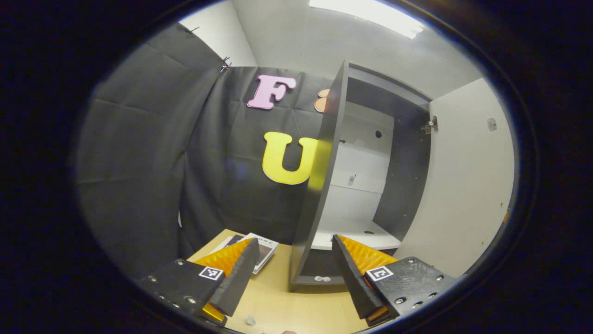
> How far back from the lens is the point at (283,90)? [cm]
~88.7 centimeters
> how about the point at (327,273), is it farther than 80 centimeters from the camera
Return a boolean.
False
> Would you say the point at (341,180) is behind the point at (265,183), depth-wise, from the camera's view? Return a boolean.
False
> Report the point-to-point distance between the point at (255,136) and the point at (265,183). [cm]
~32.4 centimeters
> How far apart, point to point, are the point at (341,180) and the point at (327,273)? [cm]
~47.0 centimeters
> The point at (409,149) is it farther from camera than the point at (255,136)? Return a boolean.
False
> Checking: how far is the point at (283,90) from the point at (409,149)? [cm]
~87.1 centimeters
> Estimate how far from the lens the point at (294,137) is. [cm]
~87.5 centimeters
